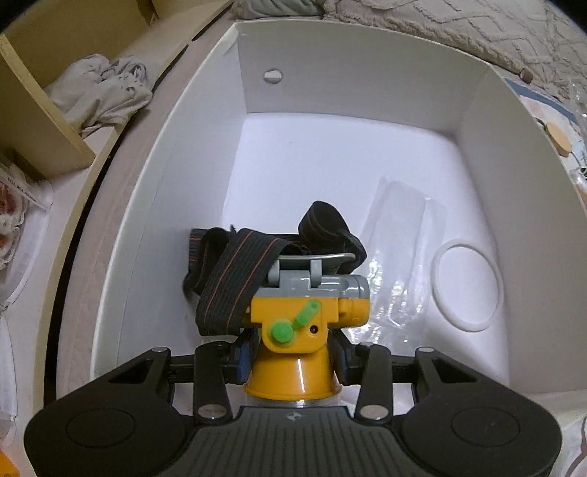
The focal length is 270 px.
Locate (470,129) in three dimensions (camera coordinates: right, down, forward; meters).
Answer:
(0.201, -0.157, 0.231)

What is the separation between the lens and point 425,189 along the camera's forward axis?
0.236 m

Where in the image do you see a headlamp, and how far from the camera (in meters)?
(297, 323), 0.103 meters

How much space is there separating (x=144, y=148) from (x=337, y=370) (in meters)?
0.333

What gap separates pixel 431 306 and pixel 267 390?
0.492 ft

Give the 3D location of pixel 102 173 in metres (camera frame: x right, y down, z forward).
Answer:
(-0.248, -0.125, 0.281)

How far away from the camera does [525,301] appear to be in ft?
0.540

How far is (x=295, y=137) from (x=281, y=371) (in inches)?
9.28

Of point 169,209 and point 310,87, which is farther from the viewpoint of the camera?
point 310,87

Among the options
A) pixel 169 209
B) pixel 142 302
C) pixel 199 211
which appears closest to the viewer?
pixel 142 302

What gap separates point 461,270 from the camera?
0.670ft

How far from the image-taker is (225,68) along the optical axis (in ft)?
0.575

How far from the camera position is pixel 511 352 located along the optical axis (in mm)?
174

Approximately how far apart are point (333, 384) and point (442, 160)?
267 mm

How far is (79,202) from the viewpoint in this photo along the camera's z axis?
0.240 meters

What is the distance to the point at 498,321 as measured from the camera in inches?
7.39

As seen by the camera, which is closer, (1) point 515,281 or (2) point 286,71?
(1) point 515,281

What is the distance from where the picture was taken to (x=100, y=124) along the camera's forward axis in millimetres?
272

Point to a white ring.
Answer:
(466, 286)
